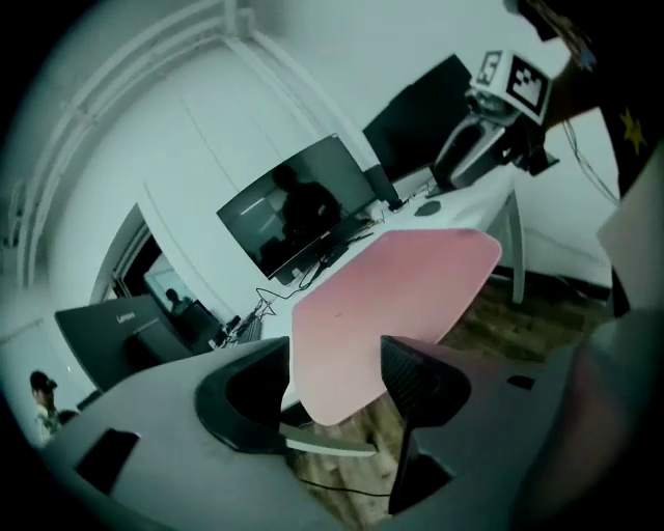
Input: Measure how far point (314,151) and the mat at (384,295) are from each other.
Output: about 63.5 cm
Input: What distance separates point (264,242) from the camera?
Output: about 60.1 cm
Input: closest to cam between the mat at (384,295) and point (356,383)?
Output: point (356,383)
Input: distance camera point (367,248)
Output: about 53.8 cm
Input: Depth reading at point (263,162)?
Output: about 73.2 cm
